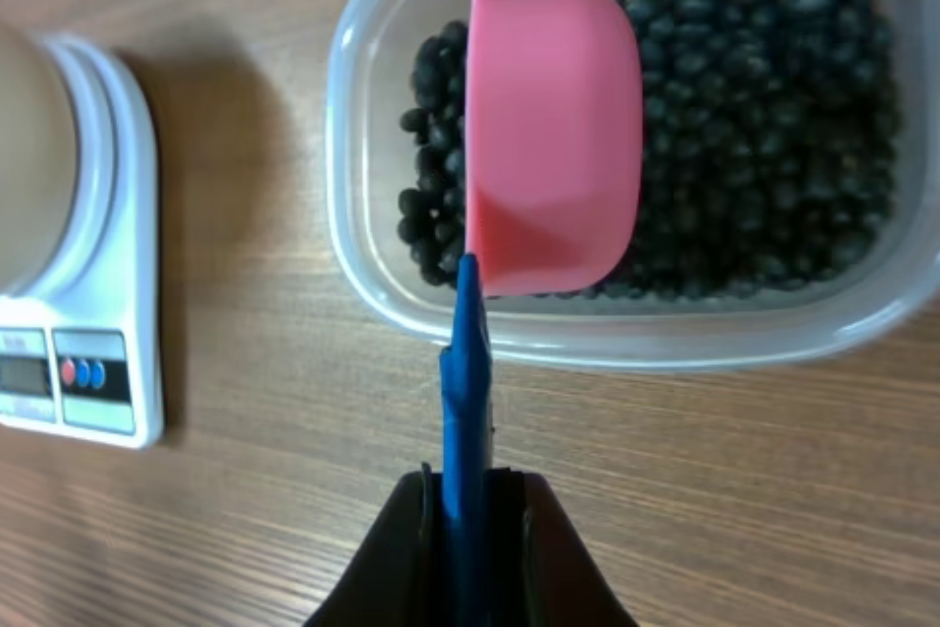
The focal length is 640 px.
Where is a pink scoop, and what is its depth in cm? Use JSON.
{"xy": [552, 48], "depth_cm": 12.7}
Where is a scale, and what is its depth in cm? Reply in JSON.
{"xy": [71, 348], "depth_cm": 34.3}
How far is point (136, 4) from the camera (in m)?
0.353
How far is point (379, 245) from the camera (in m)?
0.191
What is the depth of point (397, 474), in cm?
26.6
